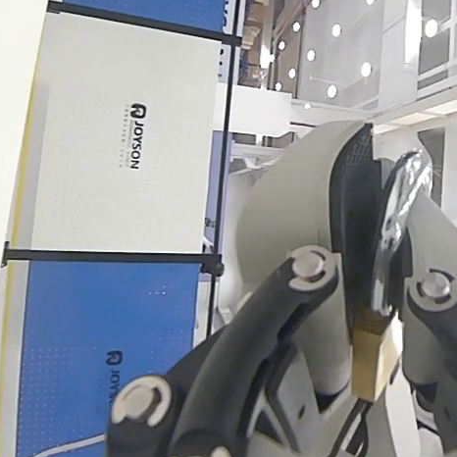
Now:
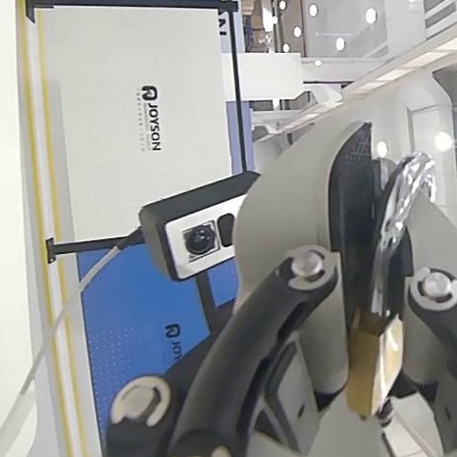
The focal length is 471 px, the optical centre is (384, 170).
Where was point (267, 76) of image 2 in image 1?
[255, 111]
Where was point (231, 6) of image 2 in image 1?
[235, 40]
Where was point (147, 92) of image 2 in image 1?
[136, 110]
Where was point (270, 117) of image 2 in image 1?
[251, 151]
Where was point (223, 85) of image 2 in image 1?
[212, 114]
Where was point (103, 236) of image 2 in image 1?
[61, 248]
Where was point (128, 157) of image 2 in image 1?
[104, 171]
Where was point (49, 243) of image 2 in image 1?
[6, 247]
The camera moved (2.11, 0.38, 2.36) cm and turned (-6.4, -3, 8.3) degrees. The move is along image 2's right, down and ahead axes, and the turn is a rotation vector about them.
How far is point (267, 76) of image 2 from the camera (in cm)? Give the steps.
In image 1: (255, 111)
Lens distortion: small
Without the rotation = (255, 111) rotated by (6.4, 3, -8.3) degrees = (268, 76)
Parallax in x = 268 - 267 = 1 px, too small to triangulate
Depth: about 838.7 cm
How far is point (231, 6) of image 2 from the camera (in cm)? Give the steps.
In image 1: (235, 40)
Lens distortion: small
Without the rotation = (235, 40) rotated by (6.4, 3, -8.3) degrees = (236, 6)
Parallax in x = 236 - 231 = 5 px, too small to triangulate
Depth: about 298.2 cm
